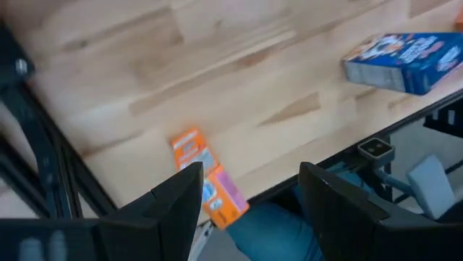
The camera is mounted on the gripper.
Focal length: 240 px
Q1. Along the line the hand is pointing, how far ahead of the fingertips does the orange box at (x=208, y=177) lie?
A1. 10.5 centimetres

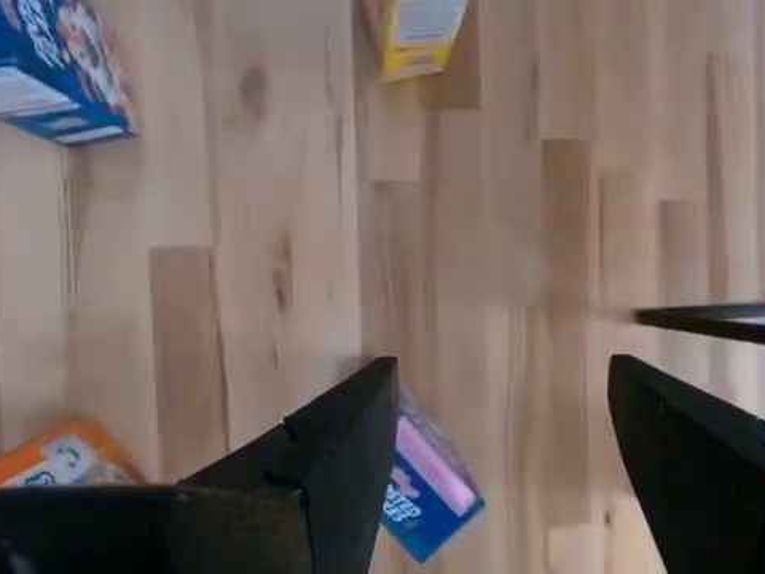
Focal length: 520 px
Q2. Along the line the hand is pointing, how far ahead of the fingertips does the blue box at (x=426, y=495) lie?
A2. 9.5 centimetres

